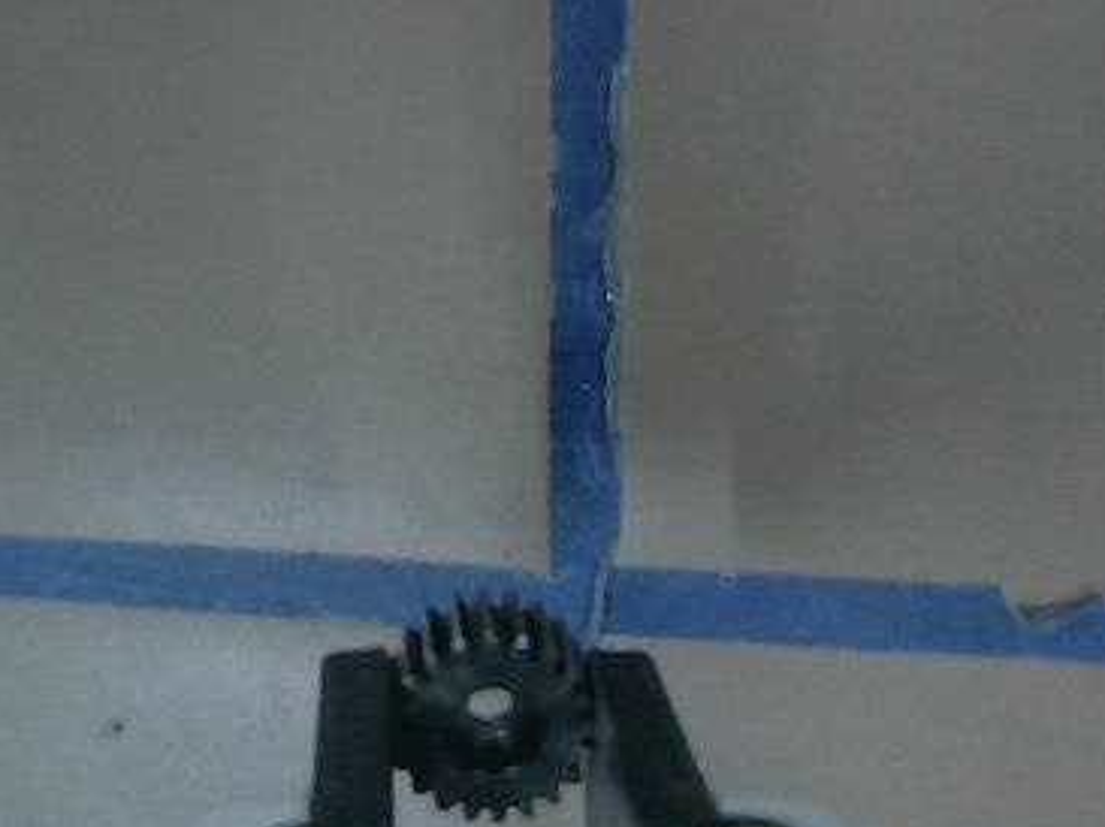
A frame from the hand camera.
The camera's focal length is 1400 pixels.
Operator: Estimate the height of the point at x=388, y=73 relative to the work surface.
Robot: It's 0.0 in up.
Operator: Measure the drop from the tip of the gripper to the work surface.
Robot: The drop is 1.5 in.
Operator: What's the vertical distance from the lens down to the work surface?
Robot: The camera is at 7.4 in.
